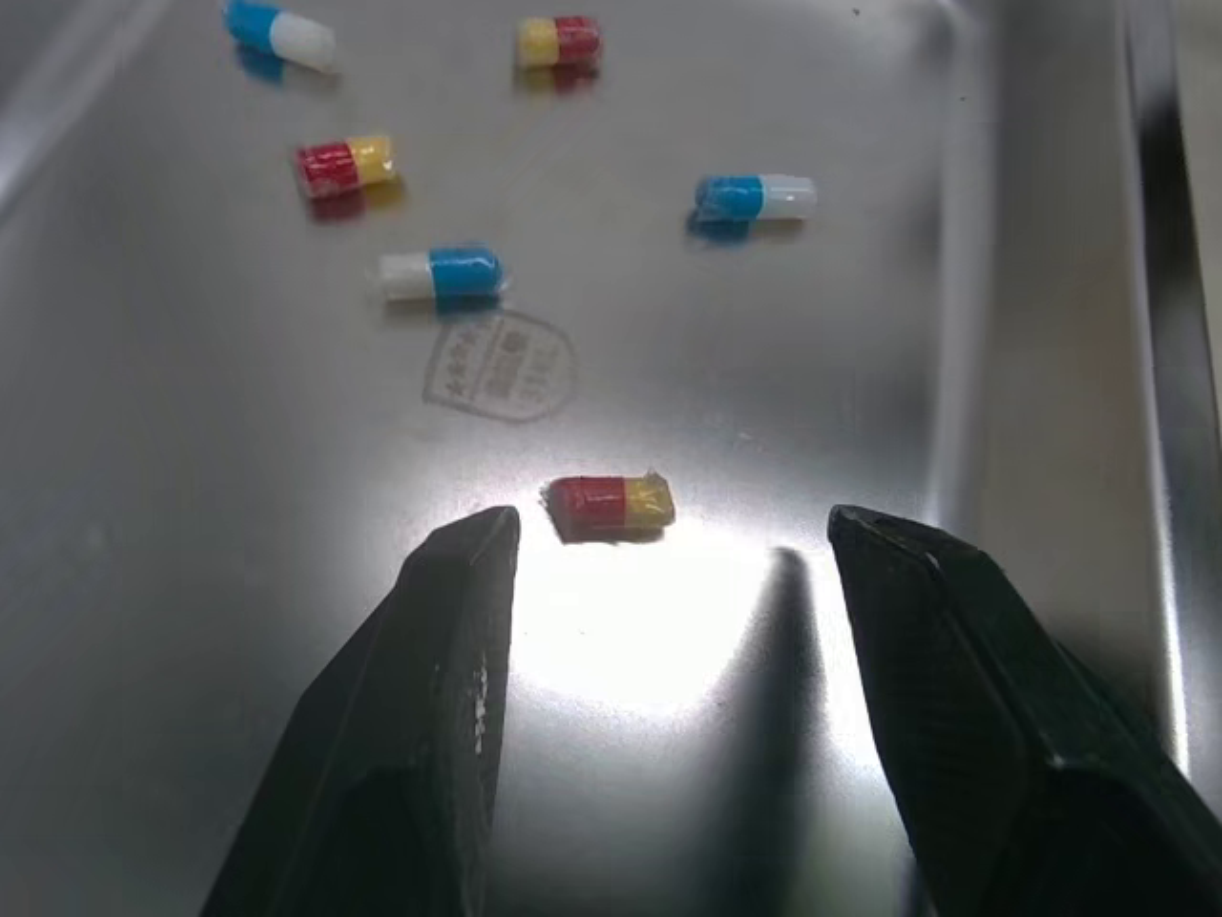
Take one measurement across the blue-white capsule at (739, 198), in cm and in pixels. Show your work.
Real span ~ 2.3 cm
Edges: (695, 198), (816, 198)
Span in pixels = 816 - 695 = 121 px
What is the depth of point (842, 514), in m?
0.106
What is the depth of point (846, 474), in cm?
11.7
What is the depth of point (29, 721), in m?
0.088
